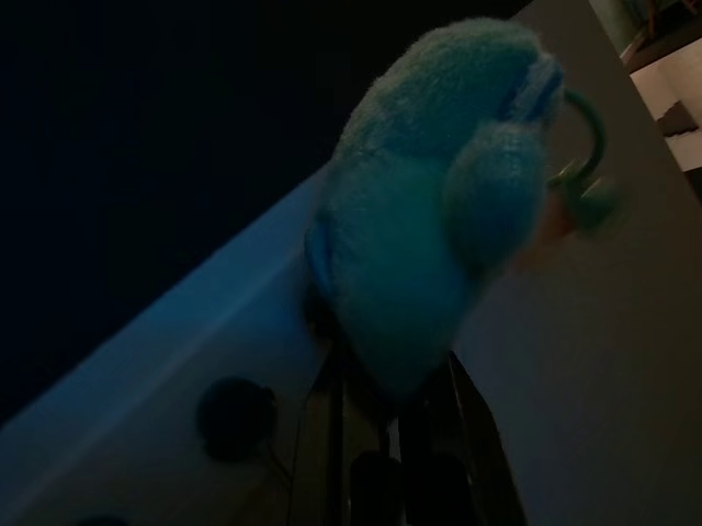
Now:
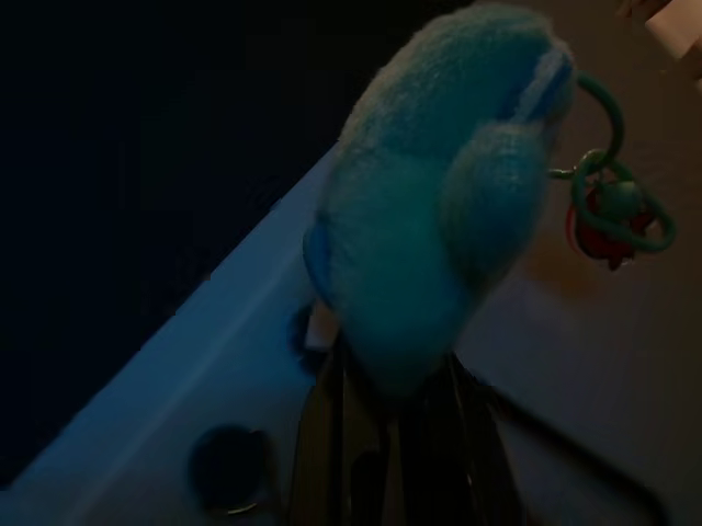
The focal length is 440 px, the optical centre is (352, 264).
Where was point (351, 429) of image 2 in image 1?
on the gripper
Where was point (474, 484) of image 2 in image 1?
on the gripper
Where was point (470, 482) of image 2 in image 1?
on the gripper
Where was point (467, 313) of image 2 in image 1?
on the gripper
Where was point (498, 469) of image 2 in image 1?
on the gripper
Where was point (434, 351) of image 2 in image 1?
on the gripper
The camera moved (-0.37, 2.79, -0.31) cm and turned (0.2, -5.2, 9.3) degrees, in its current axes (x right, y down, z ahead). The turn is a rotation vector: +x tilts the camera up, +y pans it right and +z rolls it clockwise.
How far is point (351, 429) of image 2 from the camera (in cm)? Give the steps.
Match in image 1: it moves with the camera, so can't triangulate
Estimated depth ≈ 7.1 cm
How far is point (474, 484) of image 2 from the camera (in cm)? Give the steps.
Match in image 1: it moves with the camera, so can't triangulate
Estimated depth ≈ 6.5 cm
